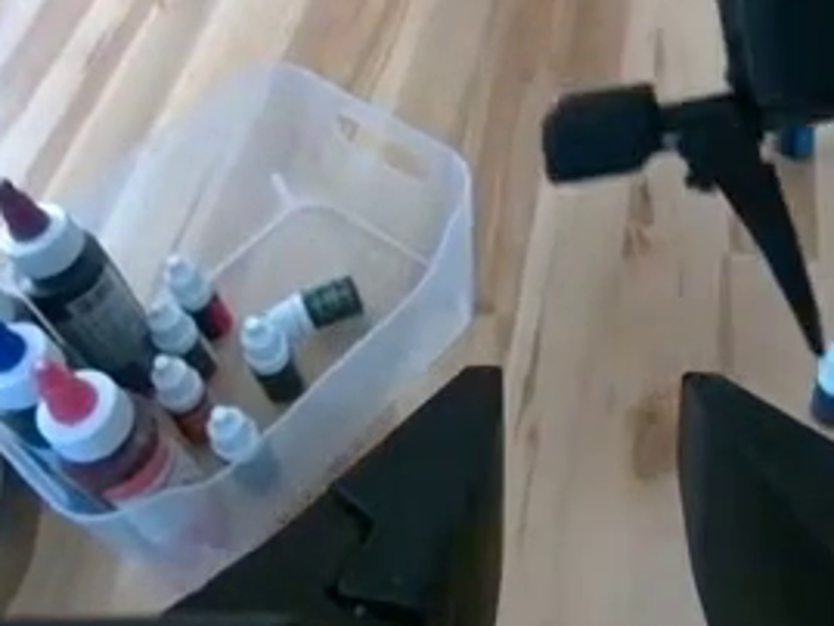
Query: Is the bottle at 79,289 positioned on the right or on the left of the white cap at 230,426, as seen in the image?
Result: left
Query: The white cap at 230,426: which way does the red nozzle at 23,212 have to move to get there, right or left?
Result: right
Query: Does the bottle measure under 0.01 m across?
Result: nope
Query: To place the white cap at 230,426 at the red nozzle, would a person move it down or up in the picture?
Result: up
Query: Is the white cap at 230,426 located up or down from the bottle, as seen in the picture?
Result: down
